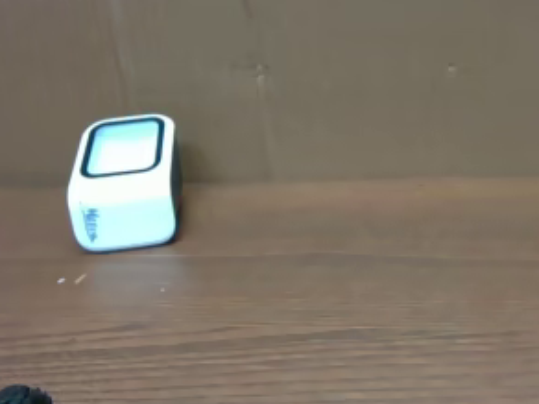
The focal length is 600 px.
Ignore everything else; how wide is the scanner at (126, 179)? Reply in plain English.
From the image, the width of the scanner at (126, 179) is estimated at 3.7 inches.
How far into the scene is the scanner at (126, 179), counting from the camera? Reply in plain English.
The scanner at (126, 179) has a depth from the camera of 20.4 inches.
